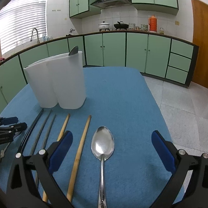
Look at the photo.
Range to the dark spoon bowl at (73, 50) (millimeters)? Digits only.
154

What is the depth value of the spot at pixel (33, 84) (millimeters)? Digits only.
195

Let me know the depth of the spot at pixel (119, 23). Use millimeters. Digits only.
1282

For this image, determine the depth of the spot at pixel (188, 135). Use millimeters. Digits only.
622

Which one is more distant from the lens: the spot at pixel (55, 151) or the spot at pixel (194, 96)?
spot at pixel (194, 96)

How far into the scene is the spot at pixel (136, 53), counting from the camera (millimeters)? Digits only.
1416

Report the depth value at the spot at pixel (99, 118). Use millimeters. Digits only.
200

